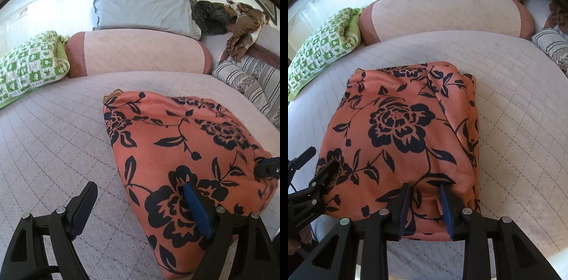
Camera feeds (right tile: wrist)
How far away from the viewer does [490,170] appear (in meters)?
0.16

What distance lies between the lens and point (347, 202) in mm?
115

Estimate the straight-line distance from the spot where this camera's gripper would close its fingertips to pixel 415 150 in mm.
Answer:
39

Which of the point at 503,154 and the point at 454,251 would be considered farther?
the point at 503,154

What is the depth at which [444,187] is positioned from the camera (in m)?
0.11

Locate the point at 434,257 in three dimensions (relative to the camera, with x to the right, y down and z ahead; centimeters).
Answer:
(1.0, 14.6, 11.7)

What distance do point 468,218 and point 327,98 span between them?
1.422 ft

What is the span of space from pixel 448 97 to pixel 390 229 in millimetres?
144

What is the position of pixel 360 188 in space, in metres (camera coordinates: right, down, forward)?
(-0.072, 0.051, 0.122)

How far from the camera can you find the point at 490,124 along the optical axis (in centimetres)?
19.2

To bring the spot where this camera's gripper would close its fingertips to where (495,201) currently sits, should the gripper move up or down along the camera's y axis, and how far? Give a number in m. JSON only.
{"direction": "down", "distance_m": 0.031}

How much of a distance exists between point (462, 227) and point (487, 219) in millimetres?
20

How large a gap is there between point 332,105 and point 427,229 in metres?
0.36

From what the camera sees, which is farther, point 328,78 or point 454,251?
point 328,78

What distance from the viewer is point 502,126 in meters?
0.19

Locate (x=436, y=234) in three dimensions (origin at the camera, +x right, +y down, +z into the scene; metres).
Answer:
(0.009, 0.090, 0.103)

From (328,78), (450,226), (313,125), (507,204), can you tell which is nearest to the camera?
(450,226)

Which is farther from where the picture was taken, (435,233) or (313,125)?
(313,125)

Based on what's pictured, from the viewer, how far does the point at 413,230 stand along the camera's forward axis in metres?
0.10

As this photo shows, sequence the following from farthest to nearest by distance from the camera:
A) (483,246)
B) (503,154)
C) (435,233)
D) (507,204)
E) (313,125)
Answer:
1. (313,125)
2. (503,154)
3. (507,204)
4. (435,233)
5. (483,246)

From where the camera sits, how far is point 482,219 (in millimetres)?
65

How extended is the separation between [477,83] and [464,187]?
20.6cm

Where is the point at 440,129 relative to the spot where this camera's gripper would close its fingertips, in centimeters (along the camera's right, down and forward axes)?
(1.6, -5.8, 1.0)

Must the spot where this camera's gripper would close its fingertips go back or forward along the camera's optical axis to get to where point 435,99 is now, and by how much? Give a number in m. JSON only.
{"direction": "forward", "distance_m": 0.032}

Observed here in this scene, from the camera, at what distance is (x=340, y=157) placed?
0.15 metres

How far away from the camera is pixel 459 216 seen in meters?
0.07
